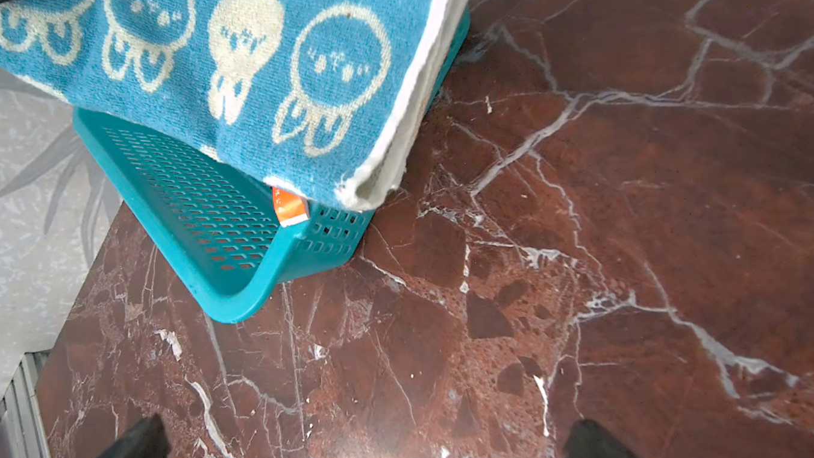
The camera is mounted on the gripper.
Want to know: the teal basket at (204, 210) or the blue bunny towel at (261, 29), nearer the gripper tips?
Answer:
The blue bunny towel
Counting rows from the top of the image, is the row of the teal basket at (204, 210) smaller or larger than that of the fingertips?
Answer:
Smaller
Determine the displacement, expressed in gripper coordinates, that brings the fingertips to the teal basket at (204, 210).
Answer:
Left: 114 mm / down: 55 mm / forward: 212 mm
